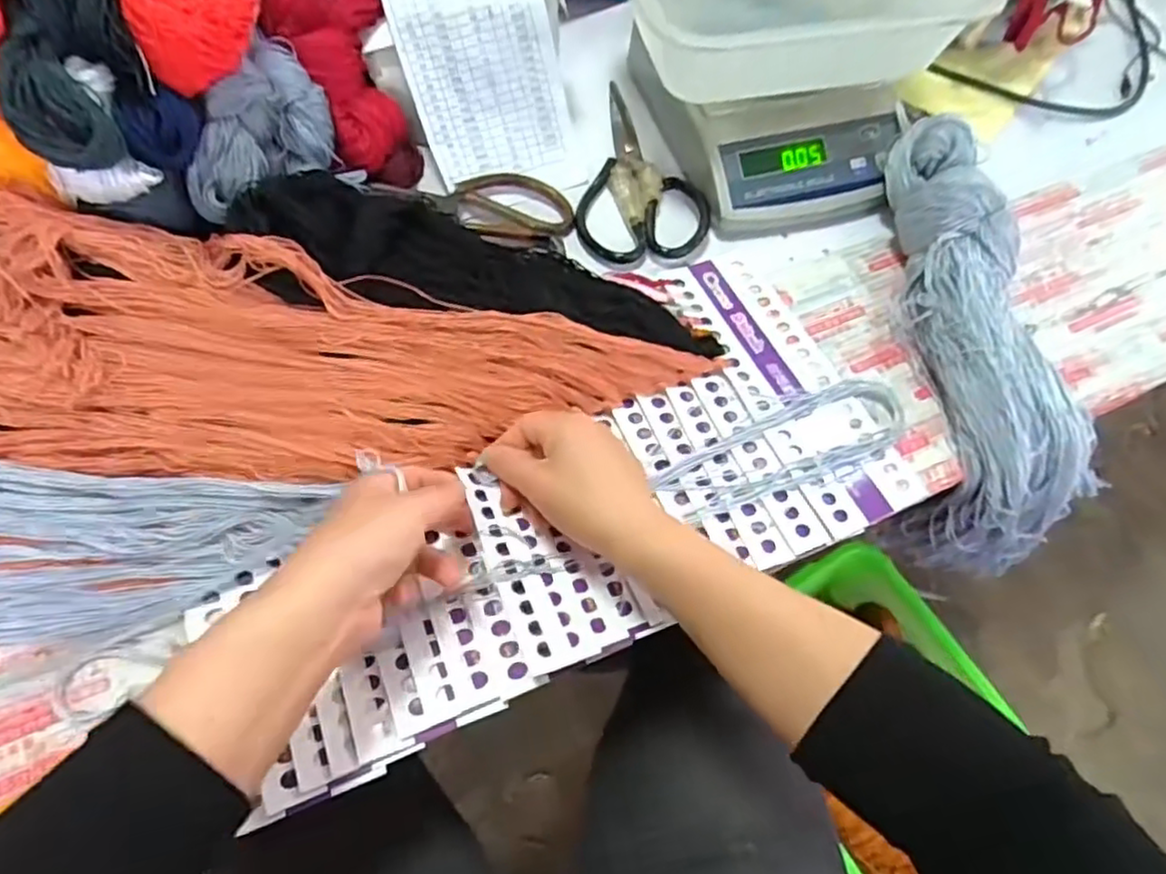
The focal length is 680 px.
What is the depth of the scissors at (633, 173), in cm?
59.1
